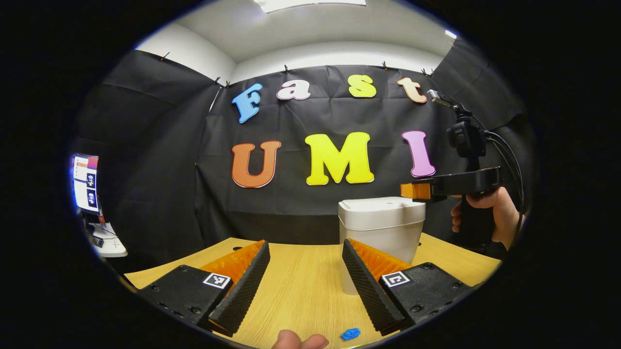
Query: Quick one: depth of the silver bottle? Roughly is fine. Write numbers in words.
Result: not in this picture
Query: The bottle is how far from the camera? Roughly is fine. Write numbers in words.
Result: no bottle visible
Query: What distance separates the white garbage bin from the camera? Roughly is fine. Write numbers in words.
Result: twenty-five centimetres
Query: distance camera pixel 274,263
Roughly is fine. Write numbers in words.
Result: forty-seven centimetres
